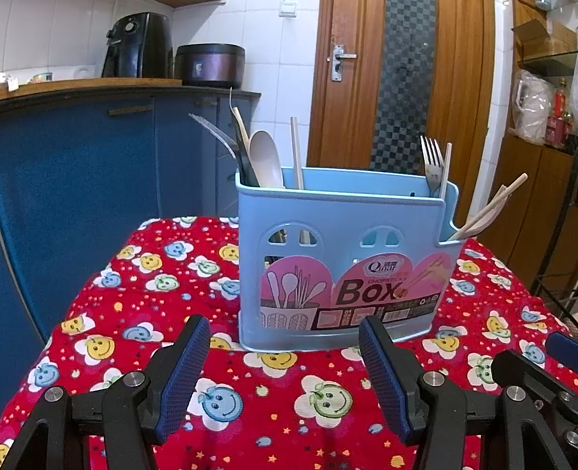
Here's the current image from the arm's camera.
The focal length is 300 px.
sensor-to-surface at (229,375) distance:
19 cm
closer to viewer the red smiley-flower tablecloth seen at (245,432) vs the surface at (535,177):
the red smiley-flower tablecloth seen at (245,432)
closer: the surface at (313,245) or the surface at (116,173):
the surface at (313,245)
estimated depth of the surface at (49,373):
16 cm
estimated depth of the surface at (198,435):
15 cm
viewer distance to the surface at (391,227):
19 cm
